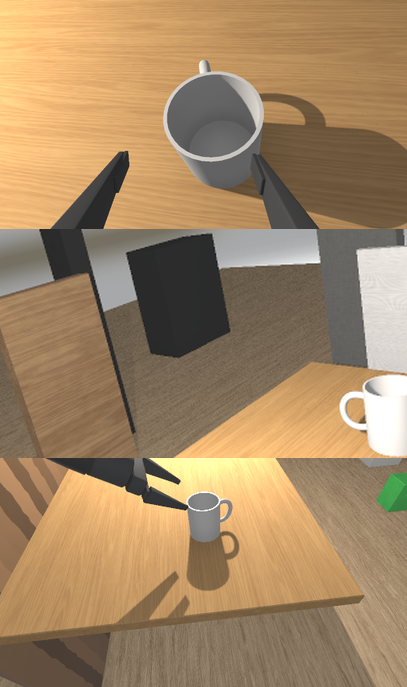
- closer to camera (pixel <261, 12> vs pixel <136, 175>): Pixel <136, 175>.
- closer to viewer the mug at pixel <215, 126> vs pixel <247, 216>: Pixel <247, 216>.
- real distance the mug at pixel <215, 126> to pixel <344, 164>: 131 mm.
- measured depth of pixel <49, 227>: 262 mm.
